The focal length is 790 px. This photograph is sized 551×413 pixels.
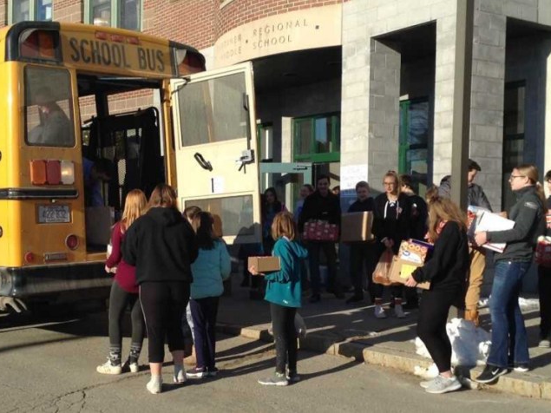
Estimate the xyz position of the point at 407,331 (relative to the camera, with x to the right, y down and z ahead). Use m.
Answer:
(1.44, 1.37, 8.75)

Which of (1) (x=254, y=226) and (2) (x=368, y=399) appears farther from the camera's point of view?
(1) (x=254, y=226)

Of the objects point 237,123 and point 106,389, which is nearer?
point 106,389

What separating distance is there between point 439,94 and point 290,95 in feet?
18.9

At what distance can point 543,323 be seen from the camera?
7977mm

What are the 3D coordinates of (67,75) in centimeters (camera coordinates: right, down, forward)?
(-202, -127, 752)

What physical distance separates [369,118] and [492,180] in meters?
2.01

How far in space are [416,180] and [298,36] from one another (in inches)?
127

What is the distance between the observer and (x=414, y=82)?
13.9 metres

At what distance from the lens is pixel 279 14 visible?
12.8 m

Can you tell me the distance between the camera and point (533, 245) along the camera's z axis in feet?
22.1

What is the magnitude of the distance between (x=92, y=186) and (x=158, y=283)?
2586 mm

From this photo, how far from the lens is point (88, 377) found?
6965 mm

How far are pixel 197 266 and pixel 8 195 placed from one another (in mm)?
1868

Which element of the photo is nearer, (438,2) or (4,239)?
(4,239)

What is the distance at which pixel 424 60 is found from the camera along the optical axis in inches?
539

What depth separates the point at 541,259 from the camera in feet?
26.0

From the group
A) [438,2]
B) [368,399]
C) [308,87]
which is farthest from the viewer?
[308,87]

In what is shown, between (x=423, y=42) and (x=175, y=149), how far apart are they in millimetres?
5590

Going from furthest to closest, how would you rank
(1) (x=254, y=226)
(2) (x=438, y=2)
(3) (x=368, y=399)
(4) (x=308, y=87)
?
(4) (x=308, y=87), (2) (x=438, y=2), (1) (x=254, y=226), (3) (x=368, y=399)

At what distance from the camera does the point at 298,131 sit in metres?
16.3

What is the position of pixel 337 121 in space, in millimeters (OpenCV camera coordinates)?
(1181, -1650, 15341)

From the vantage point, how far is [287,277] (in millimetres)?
6620
